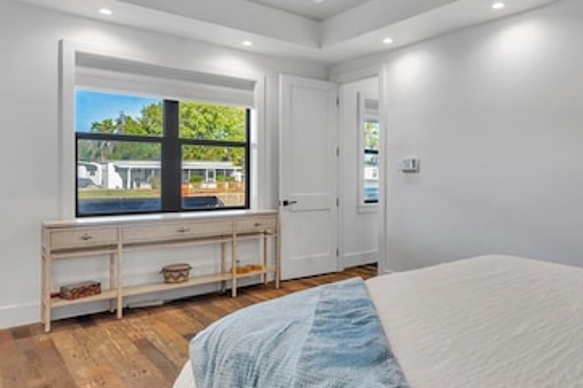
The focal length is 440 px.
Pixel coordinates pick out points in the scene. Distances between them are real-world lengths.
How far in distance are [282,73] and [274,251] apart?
1969mm

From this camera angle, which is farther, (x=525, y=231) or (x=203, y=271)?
(x=203, y=271)

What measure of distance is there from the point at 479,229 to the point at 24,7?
13.4 feet

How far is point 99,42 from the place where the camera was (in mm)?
4006

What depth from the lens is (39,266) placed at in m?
3.83

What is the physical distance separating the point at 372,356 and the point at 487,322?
0.51 metres

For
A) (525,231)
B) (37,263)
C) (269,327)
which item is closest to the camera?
(269,327)

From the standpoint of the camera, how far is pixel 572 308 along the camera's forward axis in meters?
1.50

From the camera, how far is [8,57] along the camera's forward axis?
3.70 m

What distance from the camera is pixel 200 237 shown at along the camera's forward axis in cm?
421

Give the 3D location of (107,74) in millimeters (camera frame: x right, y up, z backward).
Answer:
(-1542, 1042, -4068)

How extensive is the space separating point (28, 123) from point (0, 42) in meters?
0.62

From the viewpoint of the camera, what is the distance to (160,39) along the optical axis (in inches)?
168

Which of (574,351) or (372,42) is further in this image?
(372,42)

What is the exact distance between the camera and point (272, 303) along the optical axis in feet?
5.54

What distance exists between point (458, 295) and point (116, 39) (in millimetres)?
3671

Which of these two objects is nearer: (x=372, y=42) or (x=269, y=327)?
(x=269, y=327)

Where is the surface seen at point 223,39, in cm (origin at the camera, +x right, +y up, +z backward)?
(-62, 151, -435)

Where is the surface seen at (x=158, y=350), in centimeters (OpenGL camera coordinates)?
(-84, -104, -315)

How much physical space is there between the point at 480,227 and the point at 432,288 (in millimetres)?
2065

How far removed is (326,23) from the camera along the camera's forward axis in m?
4.50

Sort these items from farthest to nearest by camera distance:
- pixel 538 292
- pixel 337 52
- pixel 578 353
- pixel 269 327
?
pixel 337 52, pixel 538 292, pixel 269 327, pixel 578 353

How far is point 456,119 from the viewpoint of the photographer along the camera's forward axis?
12.4ft
